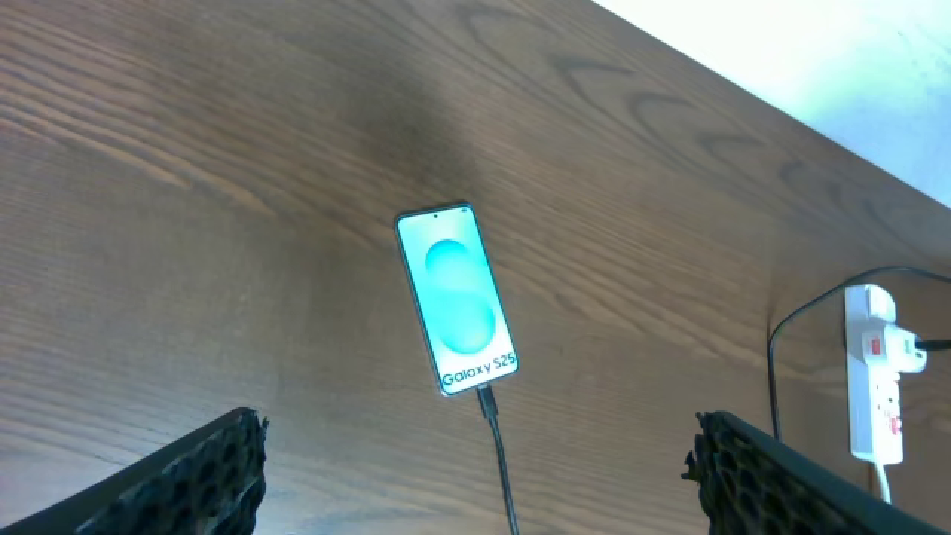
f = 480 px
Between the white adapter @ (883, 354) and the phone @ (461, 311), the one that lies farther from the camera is the white adapter.
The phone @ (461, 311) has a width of 7 centimeters.
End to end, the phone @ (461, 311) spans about 15 centimeters.
